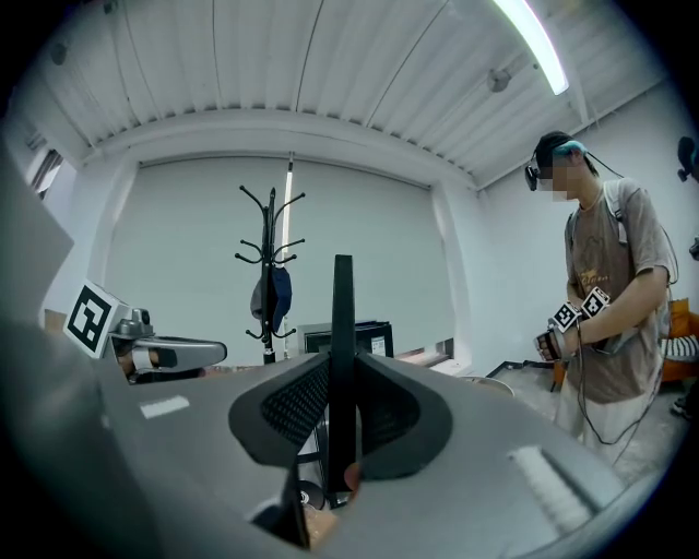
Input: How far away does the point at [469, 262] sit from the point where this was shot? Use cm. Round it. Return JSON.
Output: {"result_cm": 163}
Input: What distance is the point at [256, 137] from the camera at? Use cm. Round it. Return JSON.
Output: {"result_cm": 116}
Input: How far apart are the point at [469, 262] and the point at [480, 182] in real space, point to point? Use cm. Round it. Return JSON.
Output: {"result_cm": 152}
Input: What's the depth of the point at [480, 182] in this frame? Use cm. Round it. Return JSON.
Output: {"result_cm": 200}
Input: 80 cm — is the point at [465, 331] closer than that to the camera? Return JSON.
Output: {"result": false}
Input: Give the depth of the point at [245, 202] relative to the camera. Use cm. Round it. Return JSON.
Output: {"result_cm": 117}
